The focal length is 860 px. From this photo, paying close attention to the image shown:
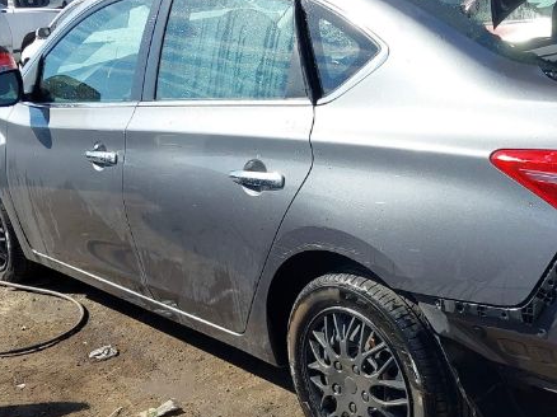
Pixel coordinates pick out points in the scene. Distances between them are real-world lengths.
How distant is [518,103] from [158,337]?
8.47 ft

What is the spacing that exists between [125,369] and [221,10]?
1.75 m

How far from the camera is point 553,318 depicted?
225cm

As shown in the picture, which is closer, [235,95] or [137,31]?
[235,95]

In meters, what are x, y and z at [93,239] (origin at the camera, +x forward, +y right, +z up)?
(4.06, -0.84, -0.14)

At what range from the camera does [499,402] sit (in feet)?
8.60

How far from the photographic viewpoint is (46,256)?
15.1 ft

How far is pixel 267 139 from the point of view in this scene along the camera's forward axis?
117 inches

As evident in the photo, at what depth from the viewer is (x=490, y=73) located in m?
2.43

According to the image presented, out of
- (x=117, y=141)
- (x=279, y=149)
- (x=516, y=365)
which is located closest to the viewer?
(x=516, y=365)

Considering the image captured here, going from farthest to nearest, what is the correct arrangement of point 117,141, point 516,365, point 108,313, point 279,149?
point 108,313
point 117,141
point 279,149
point 516,365

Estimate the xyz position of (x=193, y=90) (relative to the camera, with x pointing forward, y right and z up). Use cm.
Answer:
(343, -33, 46)

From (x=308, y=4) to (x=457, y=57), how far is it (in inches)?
26.7

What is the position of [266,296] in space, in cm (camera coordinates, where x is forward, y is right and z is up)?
(312, -4, -32)

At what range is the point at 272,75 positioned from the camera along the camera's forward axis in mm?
3083

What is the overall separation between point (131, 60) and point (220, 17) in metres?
0.59

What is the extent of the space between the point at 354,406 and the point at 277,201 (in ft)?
2.45

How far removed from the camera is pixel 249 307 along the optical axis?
3.22 meters

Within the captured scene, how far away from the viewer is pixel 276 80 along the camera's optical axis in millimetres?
3062

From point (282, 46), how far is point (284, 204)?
0.57 meters

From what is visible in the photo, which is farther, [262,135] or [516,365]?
[262,135]

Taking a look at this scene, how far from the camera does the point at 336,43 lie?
2873 millimetres
